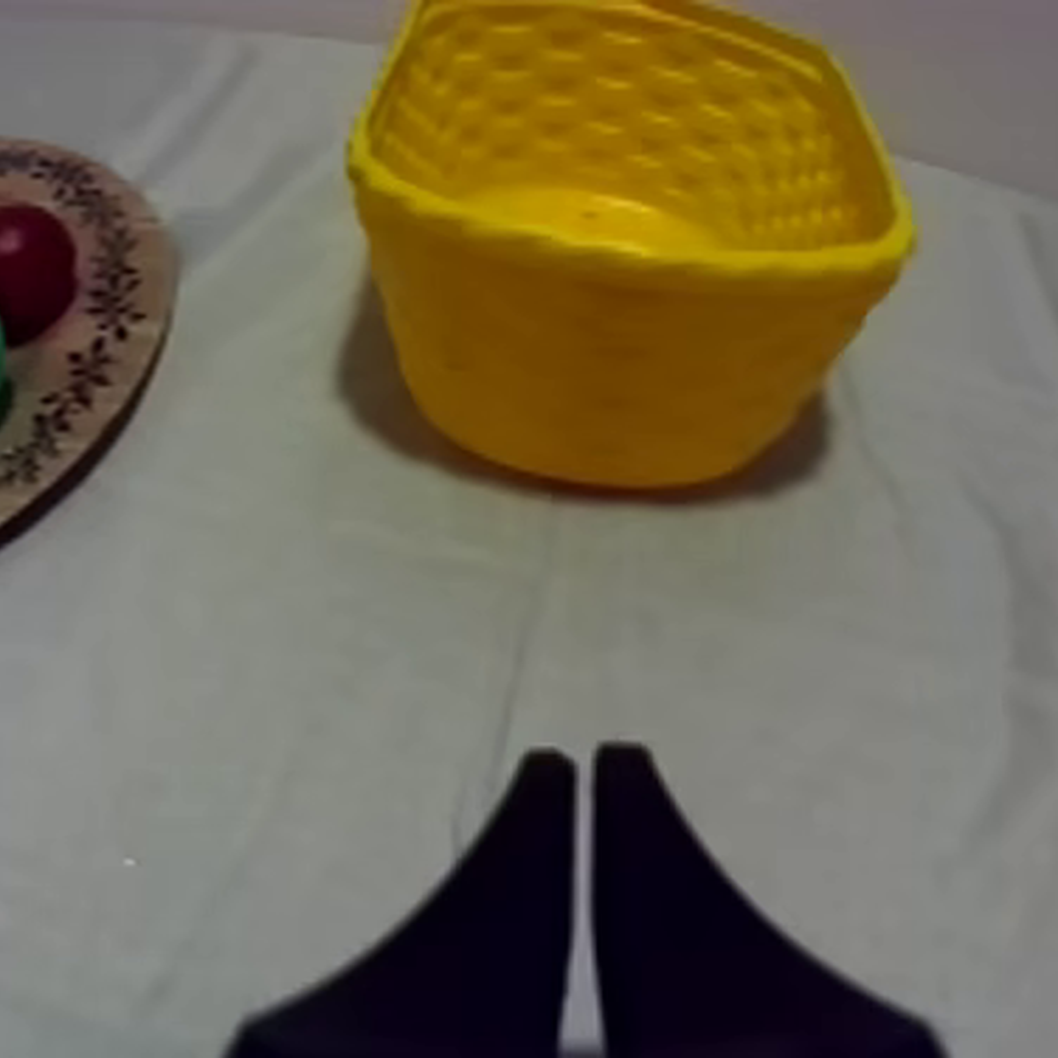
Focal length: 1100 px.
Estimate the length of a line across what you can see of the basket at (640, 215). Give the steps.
Actual size ≈ 16.1 cm
Edge pixels: (372, 243), (913, 243)
Size in pixels = 913 − 372 = 541 px
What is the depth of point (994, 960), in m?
0.27
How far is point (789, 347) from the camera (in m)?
0.32
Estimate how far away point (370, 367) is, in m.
0.39
